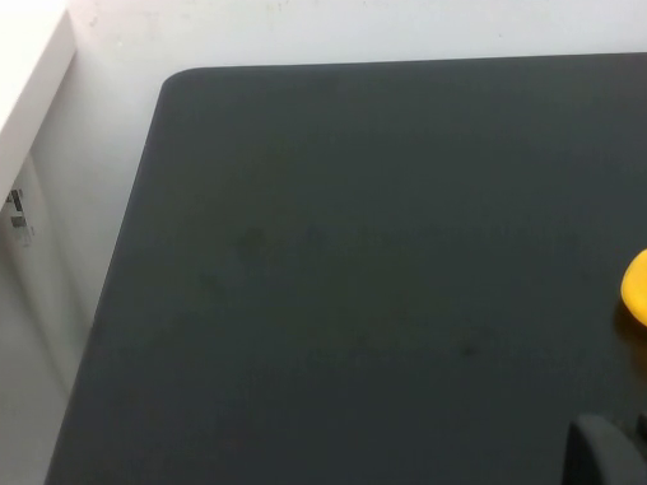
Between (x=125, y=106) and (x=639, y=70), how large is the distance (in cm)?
45.9

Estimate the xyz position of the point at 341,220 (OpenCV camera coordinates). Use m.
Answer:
(0.012, -0.015, 0.518)

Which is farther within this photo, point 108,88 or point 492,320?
point 108,88

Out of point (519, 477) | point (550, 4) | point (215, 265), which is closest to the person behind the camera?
point (519, 477)

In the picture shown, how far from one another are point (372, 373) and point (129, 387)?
128 mm

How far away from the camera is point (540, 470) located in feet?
1.186

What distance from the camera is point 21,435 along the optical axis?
101.0 cm

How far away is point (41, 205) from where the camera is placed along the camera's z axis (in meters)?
0.756

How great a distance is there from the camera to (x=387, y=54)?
0.706 m

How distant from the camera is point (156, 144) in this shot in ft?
1.963

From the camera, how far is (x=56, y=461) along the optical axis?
371mm

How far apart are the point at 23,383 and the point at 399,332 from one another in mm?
662

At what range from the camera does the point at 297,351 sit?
42.4cm

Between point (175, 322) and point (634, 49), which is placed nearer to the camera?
point (175, 322)

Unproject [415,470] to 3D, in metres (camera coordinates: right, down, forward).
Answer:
(0.044, 0.108, 0.363)

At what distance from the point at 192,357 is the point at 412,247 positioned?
0.158 metres

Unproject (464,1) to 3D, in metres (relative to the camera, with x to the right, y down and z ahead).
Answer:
(0.121, -0.207, 0.679)

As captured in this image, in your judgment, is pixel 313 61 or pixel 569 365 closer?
pixel 569 365

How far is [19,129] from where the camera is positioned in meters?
0.570

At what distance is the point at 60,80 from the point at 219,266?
0.271 m

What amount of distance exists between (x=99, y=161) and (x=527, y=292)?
1.531 feet

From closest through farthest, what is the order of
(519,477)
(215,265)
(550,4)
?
(519,477), (215,265), (550,4)

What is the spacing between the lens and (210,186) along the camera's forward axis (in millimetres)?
552
